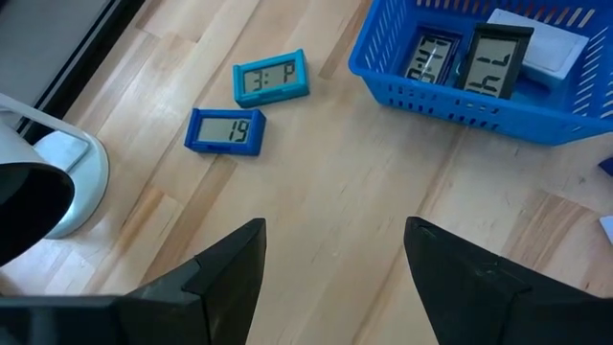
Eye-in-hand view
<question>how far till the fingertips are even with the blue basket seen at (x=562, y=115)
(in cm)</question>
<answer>I'd say 6.2cm.</answer>
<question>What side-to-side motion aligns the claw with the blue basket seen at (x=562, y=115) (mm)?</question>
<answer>About 119mm to the right.</answer>
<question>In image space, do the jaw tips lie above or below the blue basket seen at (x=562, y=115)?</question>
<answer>The jaw tips appear below the blue basket seen at (x=562, y=115) in the image.</answer>
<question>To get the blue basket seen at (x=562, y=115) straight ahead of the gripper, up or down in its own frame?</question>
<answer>The gripper should go up.</answer>
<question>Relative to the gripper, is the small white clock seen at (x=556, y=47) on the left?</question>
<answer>Nope.</answer>
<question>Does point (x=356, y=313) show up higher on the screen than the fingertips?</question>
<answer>Nope.</answer>
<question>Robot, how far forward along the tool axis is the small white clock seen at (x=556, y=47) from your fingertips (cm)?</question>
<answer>It's 12.6cm.</answer>
